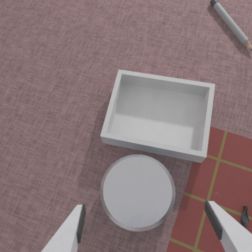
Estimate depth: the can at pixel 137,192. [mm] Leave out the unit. 285
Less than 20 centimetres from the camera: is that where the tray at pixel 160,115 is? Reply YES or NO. NO
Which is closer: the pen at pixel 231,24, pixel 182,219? pixel 182,219
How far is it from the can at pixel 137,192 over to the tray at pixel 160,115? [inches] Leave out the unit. 4.6
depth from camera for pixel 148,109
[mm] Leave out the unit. 357
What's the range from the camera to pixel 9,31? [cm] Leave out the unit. 42.9
